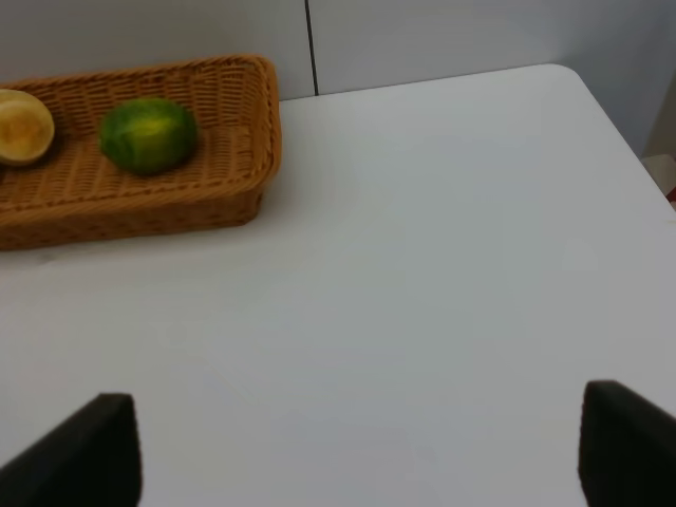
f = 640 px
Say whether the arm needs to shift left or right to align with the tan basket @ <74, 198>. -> left
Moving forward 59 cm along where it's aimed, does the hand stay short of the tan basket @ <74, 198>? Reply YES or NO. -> NO.
